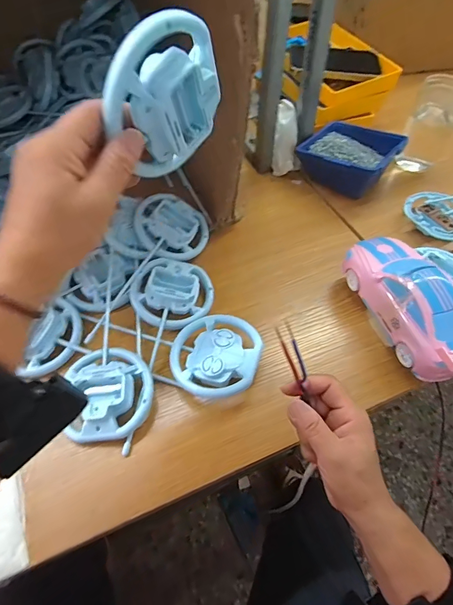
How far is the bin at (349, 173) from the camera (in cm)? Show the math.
Edge pixels: (296, 147), (405, 147)
True size ≈ 17.7 cm
Size in pixels = 405 - 296 = 109 px
Focal length ≈ 390 px
Depth = focal length * true size / size in pixels = 390 * 17.7 / 109 = 63.3 cm
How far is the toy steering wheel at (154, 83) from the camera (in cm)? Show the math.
Edge pixels: (161, 10), (161, 176)
True size ≈ 11.2 cm
Size in pixels = 176 - 10 = 166 px
Depth = focal length * true size / size in pixels = 390 * 11.2 / 166 = 26.3 cm
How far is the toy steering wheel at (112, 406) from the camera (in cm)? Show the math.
Edge pixels: (123, 348), (123, 456)
True size ≈ 11.6 cm
Size in pixels = 456 - 348 = 108 px
Depth = focal length * true size / size in pixels = 390 * 11.6 / 108 = 41.9 cm
